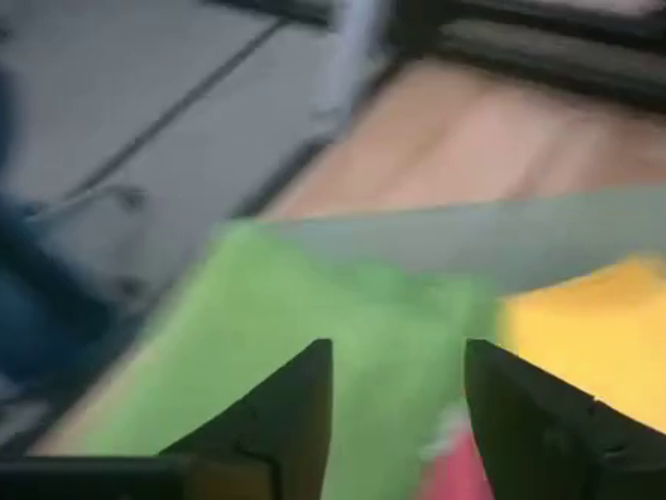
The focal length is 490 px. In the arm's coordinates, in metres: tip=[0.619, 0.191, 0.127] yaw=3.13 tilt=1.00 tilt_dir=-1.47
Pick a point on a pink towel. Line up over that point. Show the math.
Pink towel: at (449, 496)
Going straight down, the gripper lands at: (424, 482)
Error right in the picture ~ 0.009 m
Error up in the picture ~ -0.006 m
Picture right, in the arm's axes = (cos(yaw), sin(yaw)) = (cos(3.13), sin(3.13)) = (-1.000, 0.012)
Picture up, in the arm's axes = (-sin(yaw), cos(yaw)) = (-0.012, -1.000)
Move = error right * picture right + error up * picture up = 0.009 * (-1.000, 0.012) + (-0.006) * (-0.012, -1.000) = (-0.009, 0.006) m
Target = tip + move = (0.619, 0.191) + (-0.009, 0.006) = (0.610, 0.197) m
Length of the move = sqrt((-0.009)**2 + 0.006**2) = 0.011 m
Lined up already (within 0.02 m)? 0.011 < 0.02, so yes
